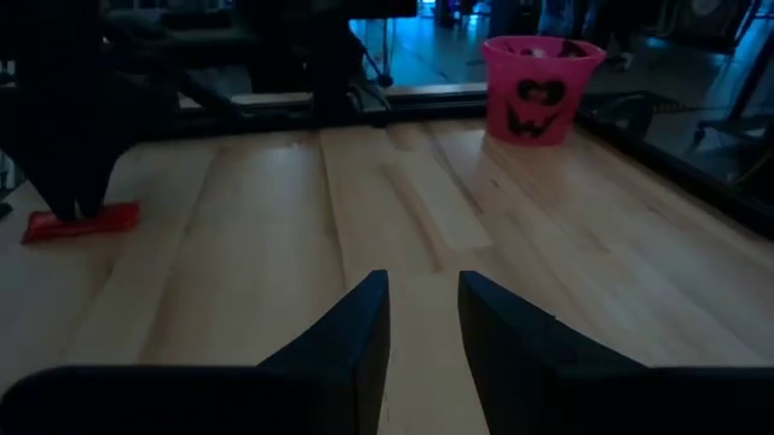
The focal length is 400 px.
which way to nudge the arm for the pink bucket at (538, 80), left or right right
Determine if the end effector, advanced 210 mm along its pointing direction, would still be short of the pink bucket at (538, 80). yes
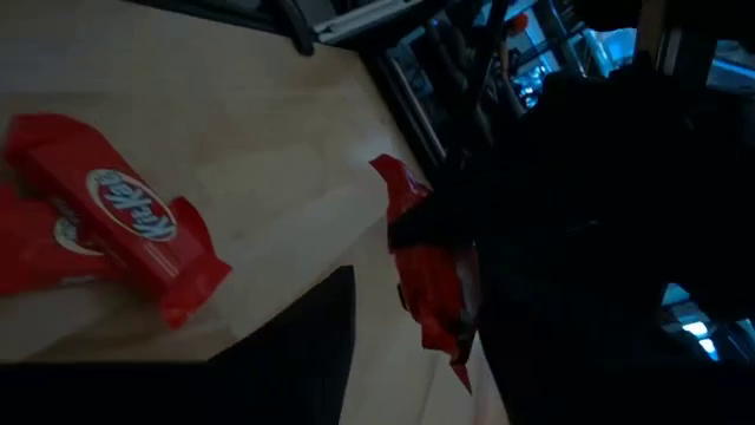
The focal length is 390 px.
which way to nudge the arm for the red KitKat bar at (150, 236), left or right left
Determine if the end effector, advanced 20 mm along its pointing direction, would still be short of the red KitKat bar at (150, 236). yes
